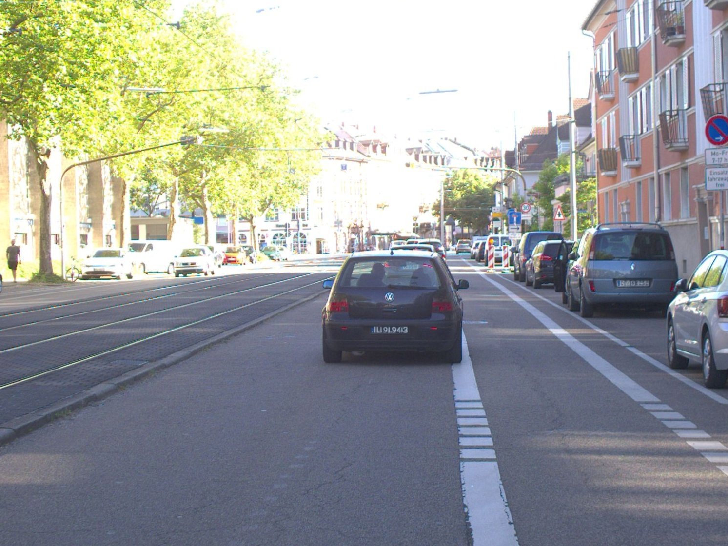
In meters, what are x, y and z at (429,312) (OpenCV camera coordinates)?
(0.76, 0.45, 19.39)

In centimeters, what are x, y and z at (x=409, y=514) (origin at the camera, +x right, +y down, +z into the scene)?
(26, 134, 932)

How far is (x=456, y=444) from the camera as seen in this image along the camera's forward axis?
12.5 meters

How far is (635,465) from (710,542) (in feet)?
9.16

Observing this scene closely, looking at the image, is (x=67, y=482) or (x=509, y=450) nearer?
(x=67, y=482)

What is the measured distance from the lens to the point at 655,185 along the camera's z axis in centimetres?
6124

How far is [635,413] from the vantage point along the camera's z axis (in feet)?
48.6

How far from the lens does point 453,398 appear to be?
16.1m

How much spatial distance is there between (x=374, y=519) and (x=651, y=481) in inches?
89.6

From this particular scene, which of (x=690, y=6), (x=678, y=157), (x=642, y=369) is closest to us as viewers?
(x=642, y=369)

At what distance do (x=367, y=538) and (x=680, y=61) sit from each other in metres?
46.0

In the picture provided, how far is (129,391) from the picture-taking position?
16619 millimetres

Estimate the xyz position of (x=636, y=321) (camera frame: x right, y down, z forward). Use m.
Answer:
(4.90, 0.86, 30.10)

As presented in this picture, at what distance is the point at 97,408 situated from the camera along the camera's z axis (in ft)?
49.0

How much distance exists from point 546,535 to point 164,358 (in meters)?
12.0

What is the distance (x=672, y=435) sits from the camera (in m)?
13.2

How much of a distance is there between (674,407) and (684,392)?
158cm

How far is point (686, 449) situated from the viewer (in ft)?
40.3

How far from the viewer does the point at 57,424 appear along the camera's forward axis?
13531 millimetres

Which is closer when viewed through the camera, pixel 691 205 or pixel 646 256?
pixel 646 256

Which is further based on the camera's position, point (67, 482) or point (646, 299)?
point (646, 299)

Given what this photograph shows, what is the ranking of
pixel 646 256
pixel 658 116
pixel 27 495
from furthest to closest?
pixel 658 116, pixel 646 256, pixel 27 495

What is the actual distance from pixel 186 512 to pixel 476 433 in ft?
13.5
